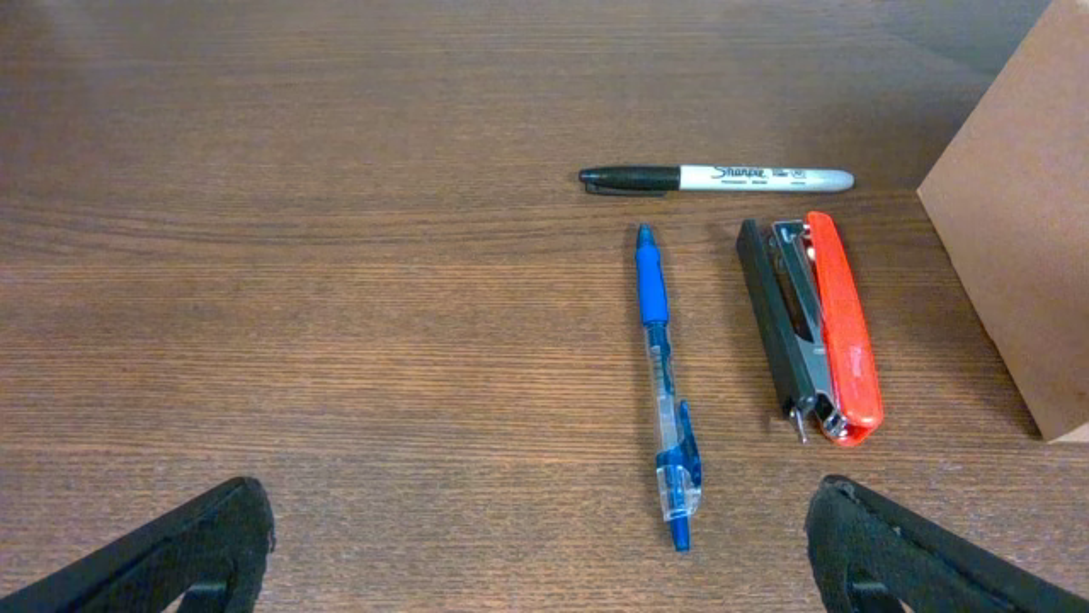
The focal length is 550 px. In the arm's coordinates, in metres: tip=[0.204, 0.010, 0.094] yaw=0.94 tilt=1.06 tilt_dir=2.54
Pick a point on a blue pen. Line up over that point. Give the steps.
Blue pen: pixel (678, 453)
Where the gripper would land: (557, 592)
Error right in the image ≈ 0.043 m
Error up in the image ≈ 0.044 m
Image right, in the arm's axes = (cos(yaw), sin(yaw)) = (cos(0.94), sin(0.94)) = (0.590, 0.808)
Image up, in the arm's axes = (-sin(yaw), cos(yaw)) = (-0.808, 0.590)
Move = error right × image right + error up × image up = 0.043 × (0.590, 0.808) + 0.044 × (-0.808, 0.590) = (-0.010, 0.061) m
Target = tip + move = (0.204, 0.010) + (-0.010, 0.061) = (0.194, 0.071) m
Distance to move = √((-0.010)² + 0.061²) = 0.062 m
Lined up before moving (within 0.02 m)? 0.062 ≥ 0.02, so no
